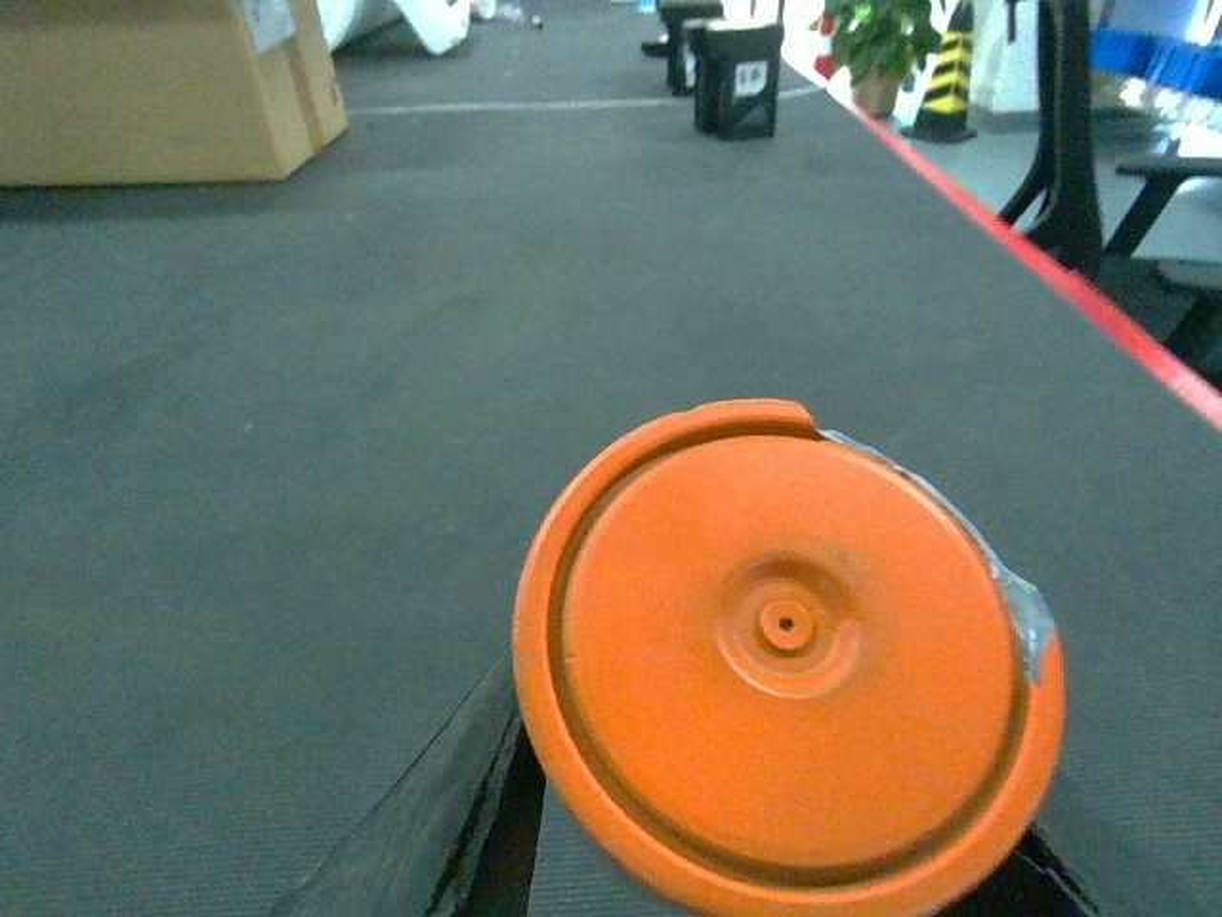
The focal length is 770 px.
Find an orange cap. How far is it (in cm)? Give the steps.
Position in the image: (787, 660)
Edges: (536, 532), (1025, 830)
Size in the image = √((1025 − 536)² + (830 − 532)²) = 573 px
Physical size ≈ 4.7 cm
Distance from the camera = focal length × physical size / size in the image = 770 × 4.7 / 573 = 6.3 cm
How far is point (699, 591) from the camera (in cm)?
6.7
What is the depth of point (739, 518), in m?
0.068
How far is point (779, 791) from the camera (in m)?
0.063
